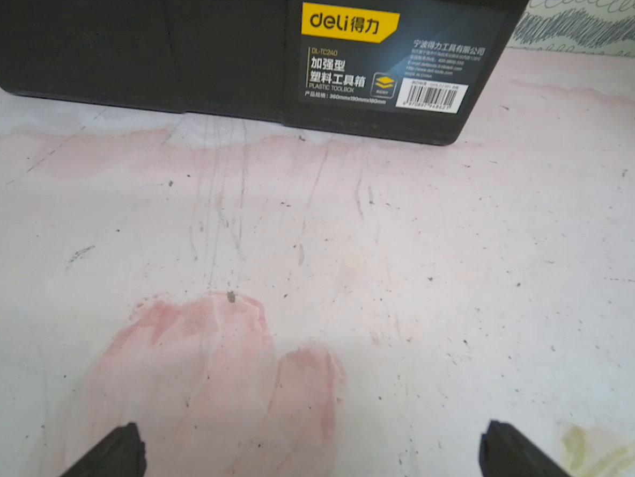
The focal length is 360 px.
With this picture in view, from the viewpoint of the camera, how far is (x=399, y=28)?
206 mm

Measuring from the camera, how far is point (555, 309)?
0.199 meters

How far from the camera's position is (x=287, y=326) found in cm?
17.7

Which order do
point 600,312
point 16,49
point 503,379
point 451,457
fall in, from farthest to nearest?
point 16,49 → point 600,312 → point 503,379 → point 451,457

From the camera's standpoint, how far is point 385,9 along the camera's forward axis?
0.199 meters

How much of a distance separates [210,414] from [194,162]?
0.491 ft

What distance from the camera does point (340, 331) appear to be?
0.178m

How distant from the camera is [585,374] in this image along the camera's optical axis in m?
0.178

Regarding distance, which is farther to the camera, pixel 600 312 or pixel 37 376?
pixel 600 312

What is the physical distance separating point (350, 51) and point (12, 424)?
236 millimetres

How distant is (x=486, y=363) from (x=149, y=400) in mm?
155

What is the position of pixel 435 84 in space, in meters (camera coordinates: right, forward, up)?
(0.075, 0.231, 0.091)

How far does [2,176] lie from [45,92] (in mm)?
72

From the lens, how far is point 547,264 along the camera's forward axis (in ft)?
0.711

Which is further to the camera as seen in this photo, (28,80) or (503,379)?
(28,80)

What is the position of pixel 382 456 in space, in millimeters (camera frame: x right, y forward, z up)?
(27, 148, -84)

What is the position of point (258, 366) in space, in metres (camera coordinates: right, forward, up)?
(-0.027, 0.164, -0.055)

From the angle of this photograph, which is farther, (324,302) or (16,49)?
(16,49)

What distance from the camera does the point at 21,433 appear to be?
0.139 m

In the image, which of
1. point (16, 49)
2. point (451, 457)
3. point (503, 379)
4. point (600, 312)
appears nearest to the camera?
point (451, 457)

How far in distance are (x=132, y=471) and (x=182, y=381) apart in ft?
0.223

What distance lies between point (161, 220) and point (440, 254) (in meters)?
0.164

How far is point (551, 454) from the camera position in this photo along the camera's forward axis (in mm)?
154
